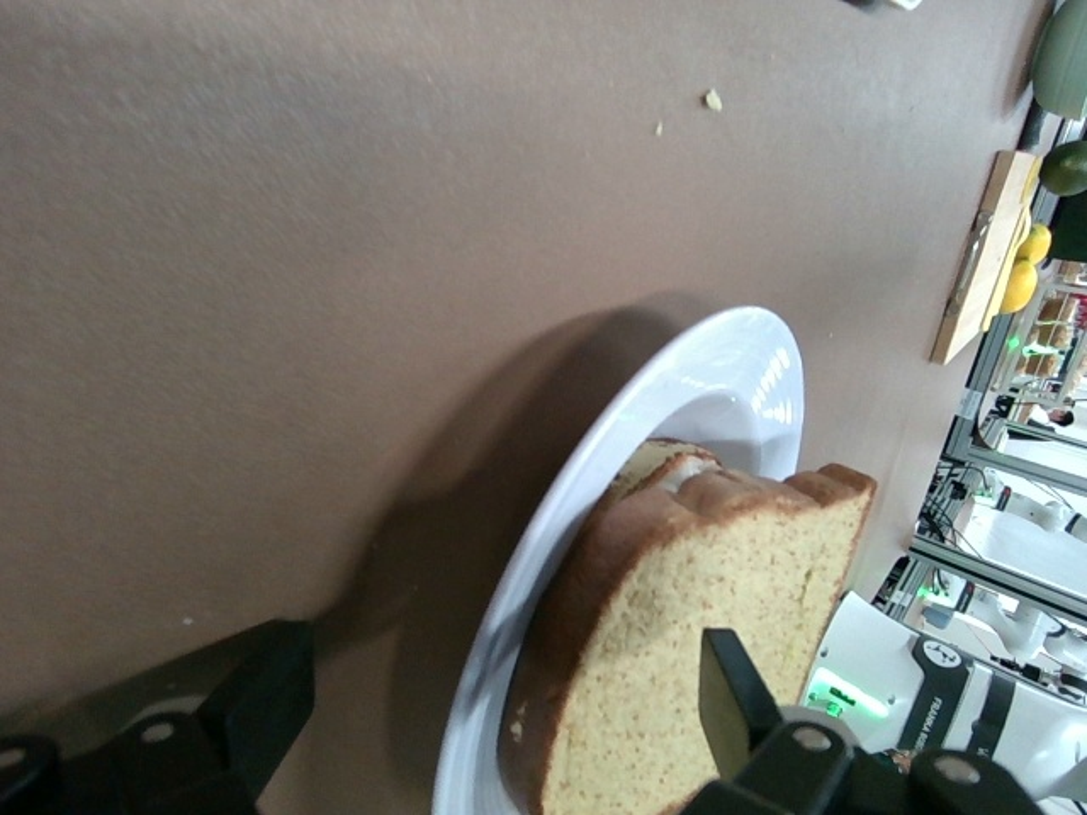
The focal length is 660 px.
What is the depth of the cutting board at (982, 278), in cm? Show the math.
Physical size ~ 24.4 cm
Edge pixels: (957, 354), (1024, 153)
Apparent size = sqrt((1024 - 957)**2 + (354 - 153)**2) = 212 px
Depth = focal length * physical size / apparent size = 660 * 24.4 / 212 = 76.0 cm
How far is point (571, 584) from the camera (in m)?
0.17
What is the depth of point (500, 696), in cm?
16.9
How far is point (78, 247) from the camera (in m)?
0.09
